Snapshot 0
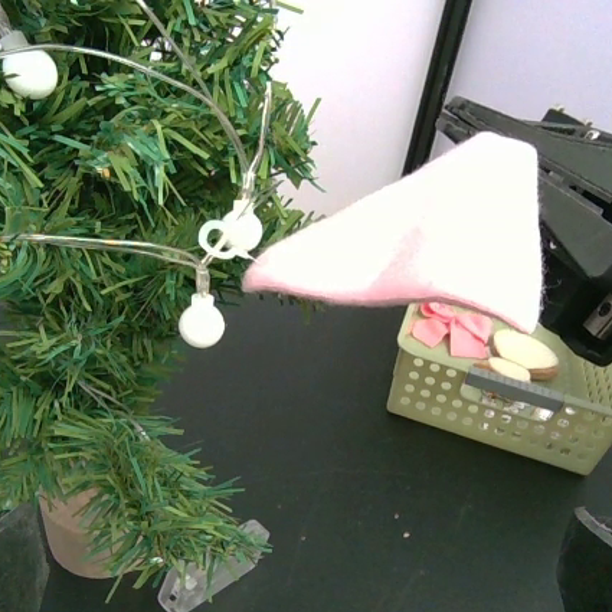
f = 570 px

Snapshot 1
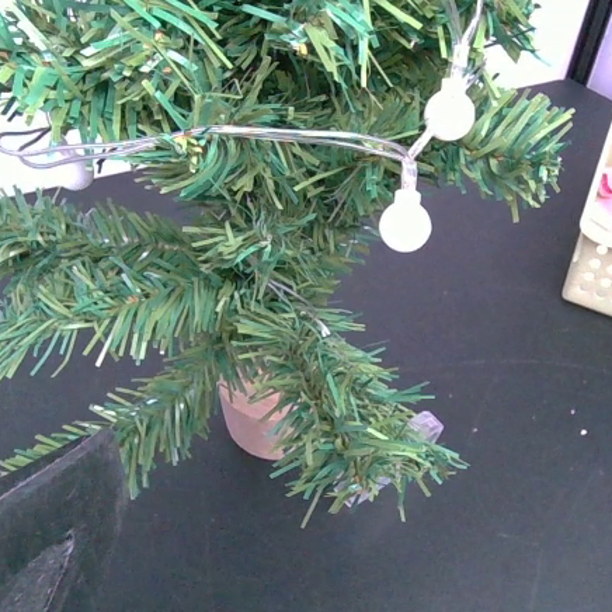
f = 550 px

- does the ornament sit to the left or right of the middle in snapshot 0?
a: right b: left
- b
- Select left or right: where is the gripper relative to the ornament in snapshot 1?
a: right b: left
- b
